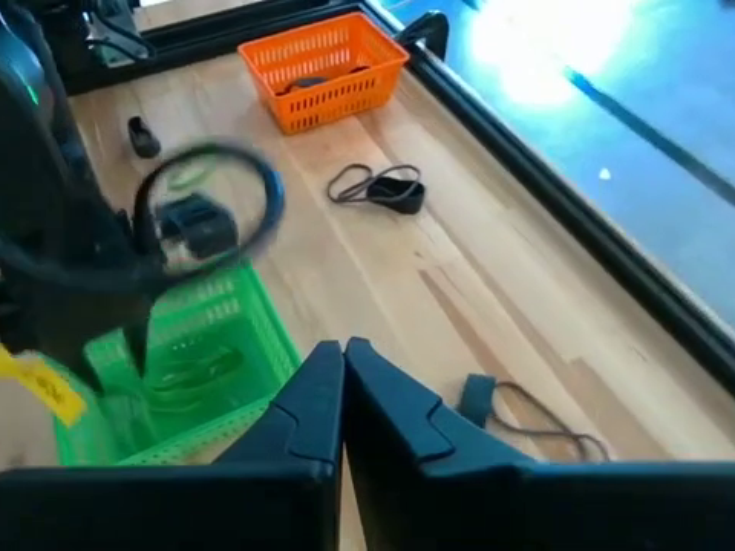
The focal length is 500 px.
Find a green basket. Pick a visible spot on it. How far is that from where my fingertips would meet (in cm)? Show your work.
Where the fingertips would meet: pixel (348, 360), depth: about 10.9 cm
Green basket: pixel (222, 358), depth: about 37.0 cm
Forward = object depth - fingertip depth = 37.0 - 10.9 = 26.1 cm
Right of the fingertips: about -6.8 cm
Down from the fingertips: about 4.3 cm
Distance = sqrt(forward^2 + right^2 + down^2) = sqrt(26.1^2 + (-6.8)^2 + 4.3^2) = 27.3 cm
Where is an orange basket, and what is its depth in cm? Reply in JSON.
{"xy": [336, 52], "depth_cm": 58.0}
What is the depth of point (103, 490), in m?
0.034
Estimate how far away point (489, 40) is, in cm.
218.3
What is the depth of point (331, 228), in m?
0.449
